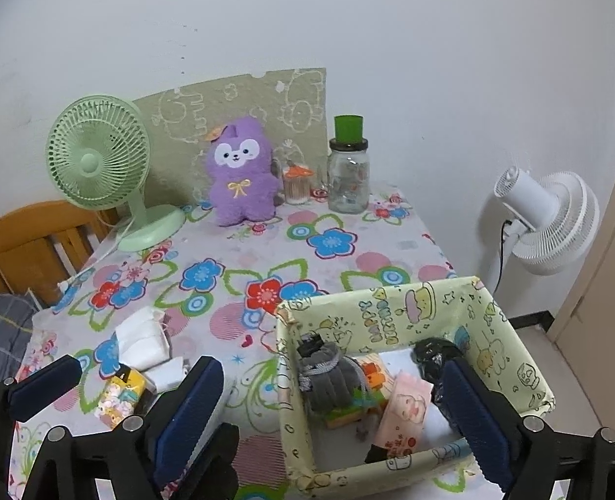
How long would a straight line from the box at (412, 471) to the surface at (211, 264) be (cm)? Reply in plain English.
About 42.4 centimeters, straight-line.

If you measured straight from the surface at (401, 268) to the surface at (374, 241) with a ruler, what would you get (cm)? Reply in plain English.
~7.8 centimeters

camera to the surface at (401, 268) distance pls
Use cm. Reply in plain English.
43.6 centimeters from the camera.

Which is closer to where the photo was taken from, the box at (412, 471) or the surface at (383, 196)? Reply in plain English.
The box at (412, 471), I think.

